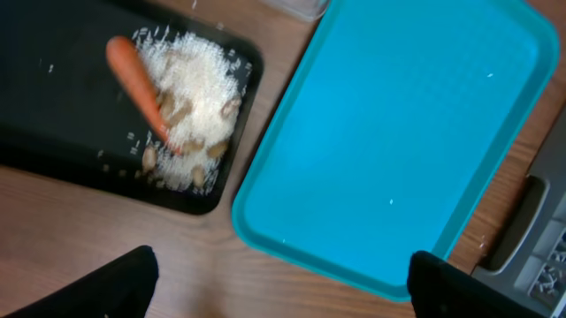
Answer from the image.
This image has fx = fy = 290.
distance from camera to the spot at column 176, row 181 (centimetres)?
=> approximately 32.3 cm
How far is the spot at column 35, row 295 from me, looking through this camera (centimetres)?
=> approximately 32.0 cm
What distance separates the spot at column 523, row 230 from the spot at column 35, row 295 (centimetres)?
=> approximately 61.6 cm
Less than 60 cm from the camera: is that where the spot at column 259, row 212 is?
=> yep
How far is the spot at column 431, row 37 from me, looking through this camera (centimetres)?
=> approximately 34.6 cm
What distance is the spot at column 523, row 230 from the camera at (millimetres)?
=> approximately 391 mm
